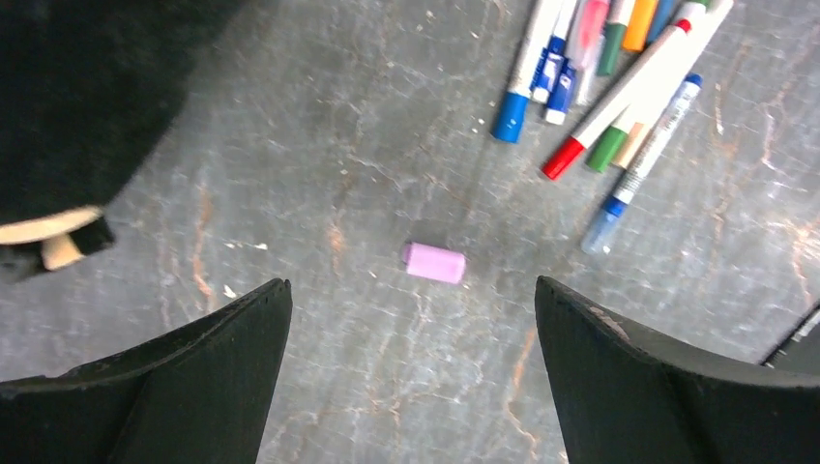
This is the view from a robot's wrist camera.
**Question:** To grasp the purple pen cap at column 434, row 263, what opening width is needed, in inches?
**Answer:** 1 inch or so.

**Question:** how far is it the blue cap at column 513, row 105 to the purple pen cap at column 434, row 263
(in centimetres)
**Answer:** Straight line: 12 centimetres.

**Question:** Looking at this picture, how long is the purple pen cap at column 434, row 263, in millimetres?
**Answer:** It comes to about 45 millimetres.

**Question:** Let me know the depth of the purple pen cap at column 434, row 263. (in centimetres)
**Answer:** Estimated at 30 centimetres.

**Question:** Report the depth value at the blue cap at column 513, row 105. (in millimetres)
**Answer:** Looks like 272 millimetres.

